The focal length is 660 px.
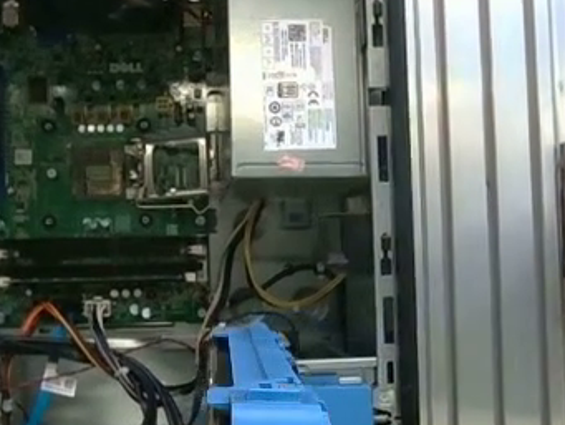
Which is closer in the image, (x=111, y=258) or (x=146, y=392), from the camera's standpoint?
(x=146, y=392)

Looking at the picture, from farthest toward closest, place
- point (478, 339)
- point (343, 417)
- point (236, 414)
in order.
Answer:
point (478, 339) > point (343, 417) > point (236, 414)

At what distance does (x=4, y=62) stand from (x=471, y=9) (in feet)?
1.29

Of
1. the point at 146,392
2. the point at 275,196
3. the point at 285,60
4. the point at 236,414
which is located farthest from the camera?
the point at 275,196

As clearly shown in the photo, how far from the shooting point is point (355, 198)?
1.380 feet

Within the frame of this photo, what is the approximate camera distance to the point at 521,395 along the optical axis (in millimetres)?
563

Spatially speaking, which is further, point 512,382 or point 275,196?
point 512,382

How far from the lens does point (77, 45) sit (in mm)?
514

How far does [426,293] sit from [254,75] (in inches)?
10.38

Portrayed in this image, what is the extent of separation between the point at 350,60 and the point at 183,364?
269 millimetres

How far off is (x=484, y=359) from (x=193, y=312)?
0.813 feet

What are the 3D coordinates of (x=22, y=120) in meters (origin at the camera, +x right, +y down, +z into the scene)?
(-0.205, -0.073, 0.503)

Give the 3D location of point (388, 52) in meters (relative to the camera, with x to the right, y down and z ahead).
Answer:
(0.060, -0.092, 0.390)

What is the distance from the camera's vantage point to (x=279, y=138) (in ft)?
1.27

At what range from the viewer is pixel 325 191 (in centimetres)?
46.1

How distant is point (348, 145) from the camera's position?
392 millimetres

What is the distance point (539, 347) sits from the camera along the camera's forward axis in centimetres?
56.8

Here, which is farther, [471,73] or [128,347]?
[471,73]

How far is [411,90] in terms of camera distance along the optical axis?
572 millimetres

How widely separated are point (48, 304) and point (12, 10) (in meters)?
0.22

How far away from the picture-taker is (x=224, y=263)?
0.51 metres

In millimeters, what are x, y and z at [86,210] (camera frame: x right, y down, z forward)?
(-153, -2, 504)

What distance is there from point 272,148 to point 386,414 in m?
0.16
